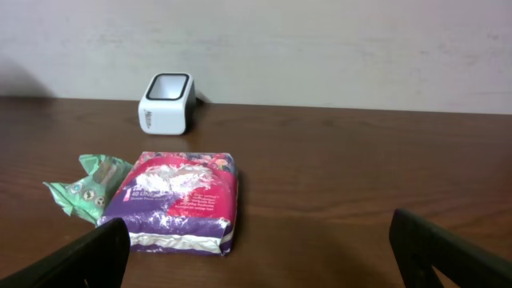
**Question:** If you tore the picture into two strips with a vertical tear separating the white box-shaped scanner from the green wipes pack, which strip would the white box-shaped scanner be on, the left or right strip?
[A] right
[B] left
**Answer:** A

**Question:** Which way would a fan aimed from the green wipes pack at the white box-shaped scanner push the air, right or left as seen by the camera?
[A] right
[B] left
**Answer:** A

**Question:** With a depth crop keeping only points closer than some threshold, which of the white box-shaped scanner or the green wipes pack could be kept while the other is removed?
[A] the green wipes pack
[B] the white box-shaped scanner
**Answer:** A

